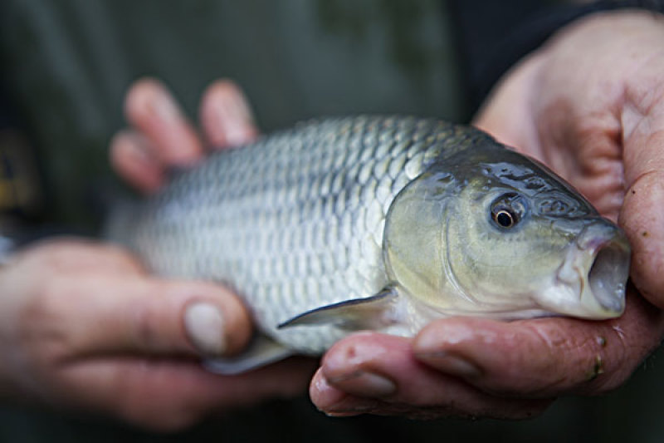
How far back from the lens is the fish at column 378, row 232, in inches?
Its depth is about 12.1 inches.

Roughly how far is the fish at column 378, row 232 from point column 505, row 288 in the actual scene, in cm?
Around 5.3 centimeters, point to point.

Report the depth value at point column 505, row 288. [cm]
27.3 centimeters from the camera.

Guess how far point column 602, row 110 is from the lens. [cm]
About 30.2 centimeters from the camera.

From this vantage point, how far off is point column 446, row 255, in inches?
Its depth is about 11.3 inches.

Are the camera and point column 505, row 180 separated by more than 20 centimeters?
Yes

